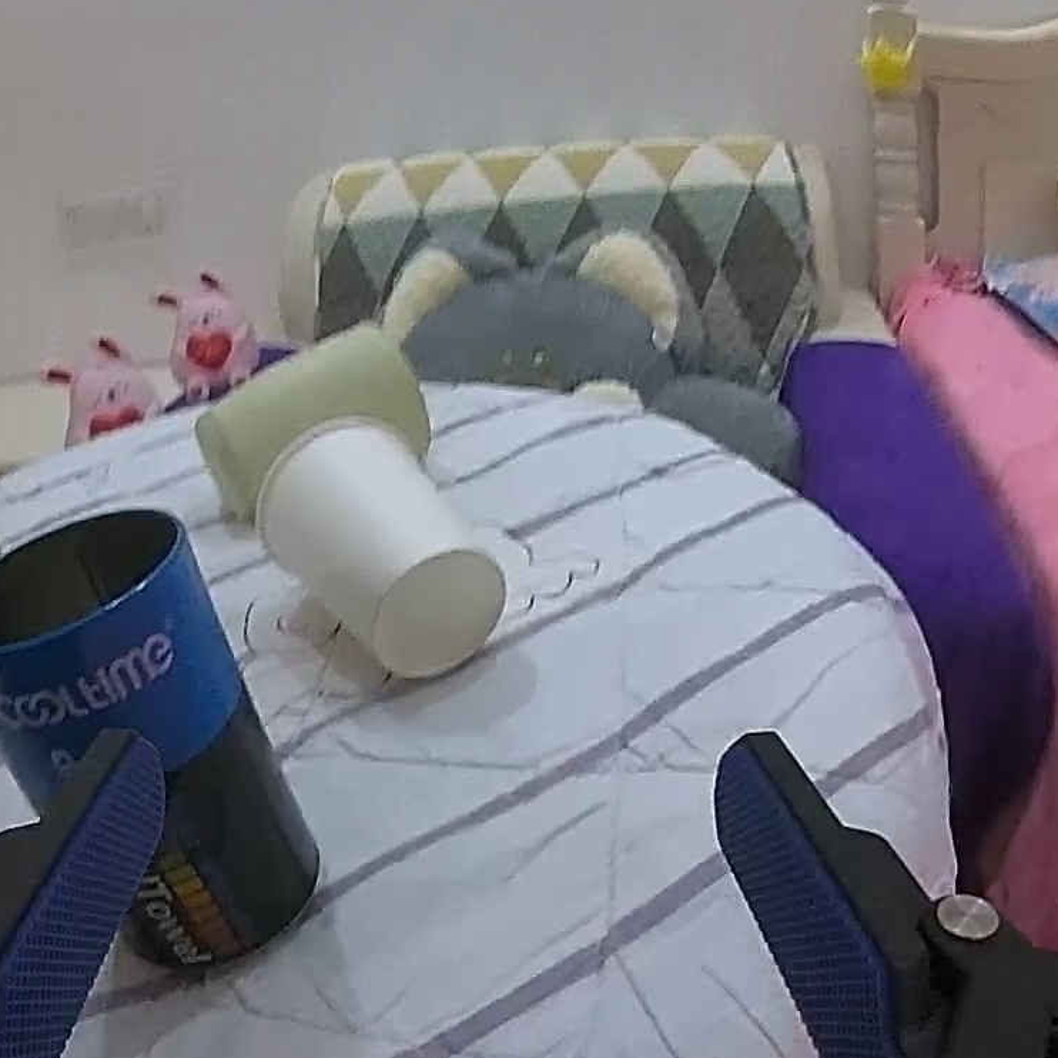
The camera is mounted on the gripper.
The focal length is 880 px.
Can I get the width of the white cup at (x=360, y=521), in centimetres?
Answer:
Approximately 5.8 cm
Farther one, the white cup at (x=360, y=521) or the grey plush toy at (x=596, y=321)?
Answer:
The grey plush toy
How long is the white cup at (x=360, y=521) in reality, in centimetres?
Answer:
Approximately 10.7 cm
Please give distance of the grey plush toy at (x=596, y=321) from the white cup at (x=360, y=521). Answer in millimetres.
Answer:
Approximately 730 mm
